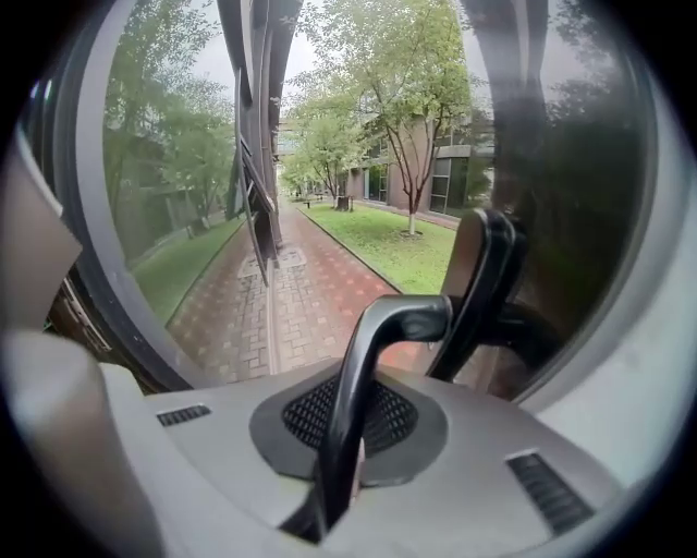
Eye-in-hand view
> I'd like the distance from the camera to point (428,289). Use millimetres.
Depth: 2004 mm.
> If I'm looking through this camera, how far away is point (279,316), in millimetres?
It's roughly 1689 mm from the lens.
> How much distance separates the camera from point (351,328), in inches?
60.6 in.
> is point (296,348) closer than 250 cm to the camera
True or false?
true
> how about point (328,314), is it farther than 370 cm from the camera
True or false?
false
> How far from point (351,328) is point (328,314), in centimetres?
Around 32.0 cm, point to point.
